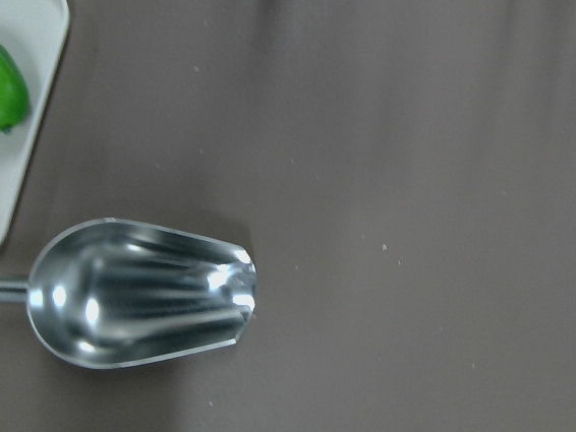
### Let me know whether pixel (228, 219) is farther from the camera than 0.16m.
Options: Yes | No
Yes

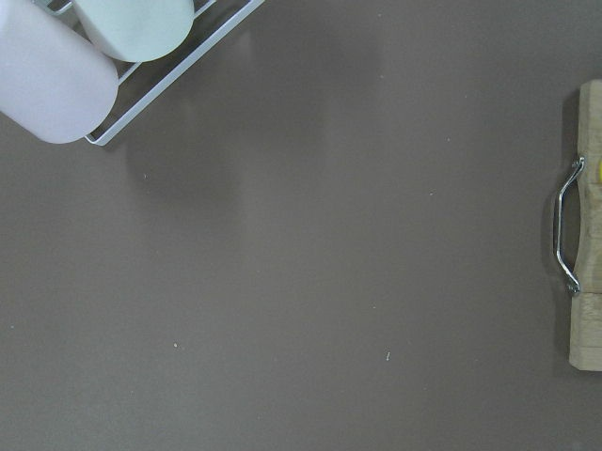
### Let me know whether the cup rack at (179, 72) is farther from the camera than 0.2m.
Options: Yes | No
Yes

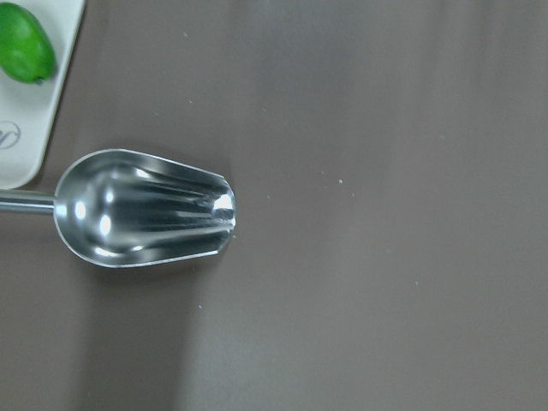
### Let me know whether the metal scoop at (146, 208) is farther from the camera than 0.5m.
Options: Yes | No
No

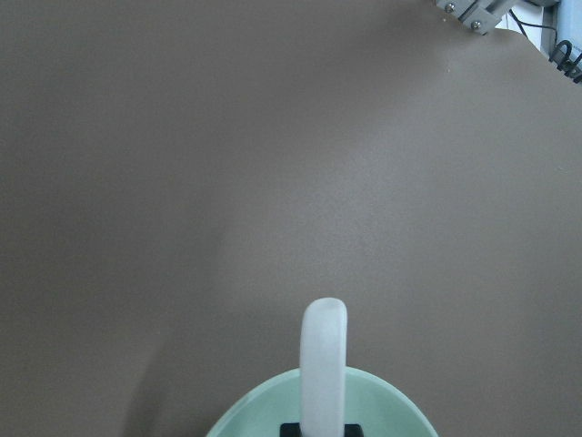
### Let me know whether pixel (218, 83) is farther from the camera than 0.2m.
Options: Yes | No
Yes

